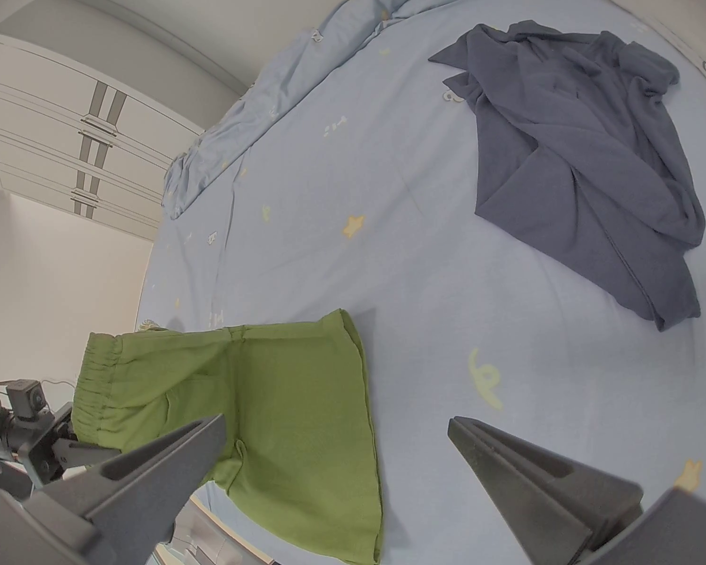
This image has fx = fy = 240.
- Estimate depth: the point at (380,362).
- 235 mm
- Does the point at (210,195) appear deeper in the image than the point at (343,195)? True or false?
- true
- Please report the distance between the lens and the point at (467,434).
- 75 mm
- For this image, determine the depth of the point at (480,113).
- 242 mm
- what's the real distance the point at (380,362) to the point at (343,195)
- 229 mm
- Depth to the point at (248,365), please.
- 321 mm
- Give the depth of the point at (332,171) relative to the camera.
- 366 mm
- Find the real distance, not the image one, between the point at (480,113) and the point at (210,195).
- 760 mm
